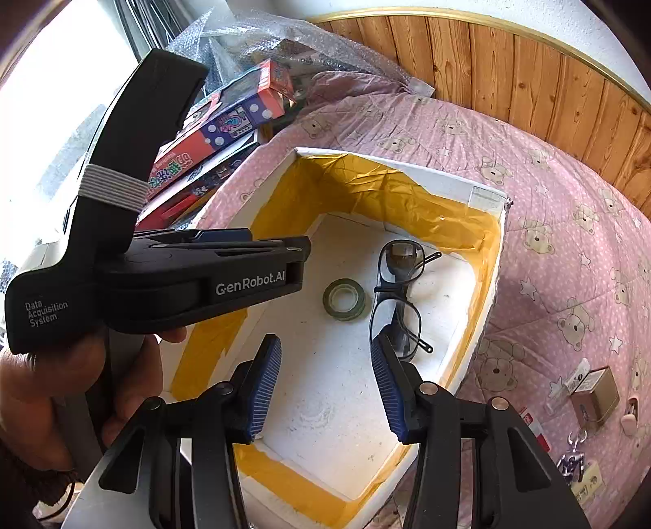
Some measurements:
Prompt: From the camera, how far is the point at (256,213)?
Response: 24.8cm

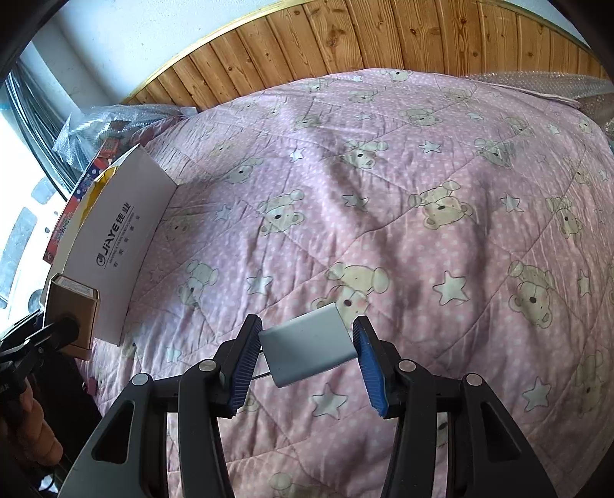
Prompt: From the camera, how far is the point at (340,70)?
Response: 41.5cm

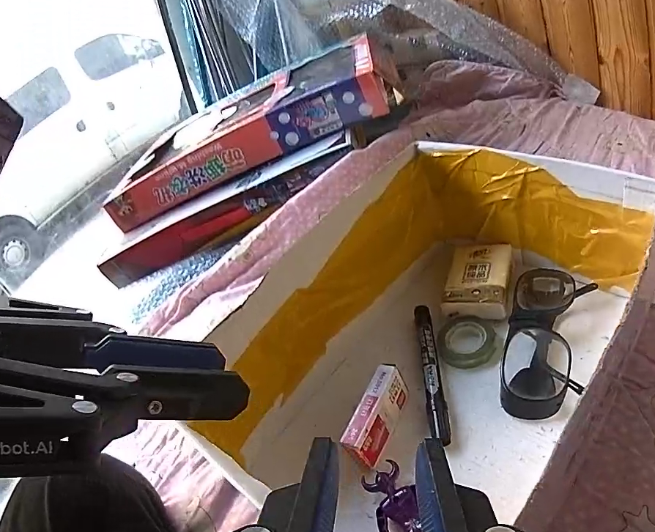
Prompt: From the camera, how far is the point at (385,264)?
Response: 40.2cm

